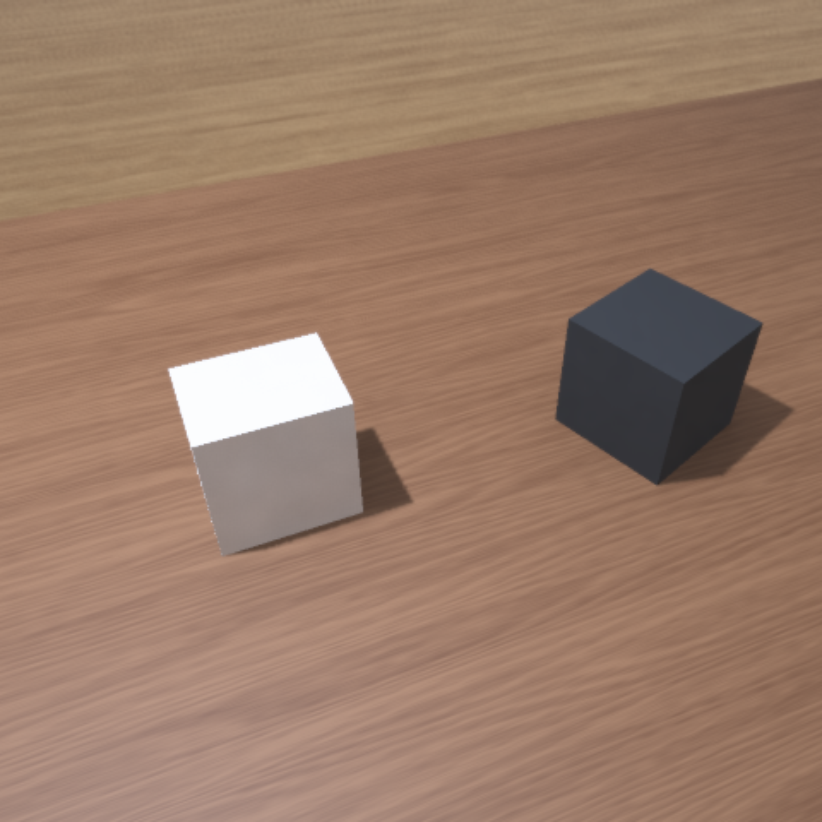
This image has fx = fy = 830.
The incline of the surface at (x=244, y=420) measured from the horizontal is 0°.
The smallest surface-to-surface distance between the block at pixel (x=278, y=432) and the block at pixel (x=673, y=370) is 9.8cm.
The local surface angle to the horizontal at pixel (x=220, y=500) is 90°.
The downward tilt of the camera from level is 42°.
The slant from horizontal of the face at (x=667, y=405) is 90°.
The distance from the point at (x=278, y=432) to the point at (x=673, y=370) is 14.9cm.
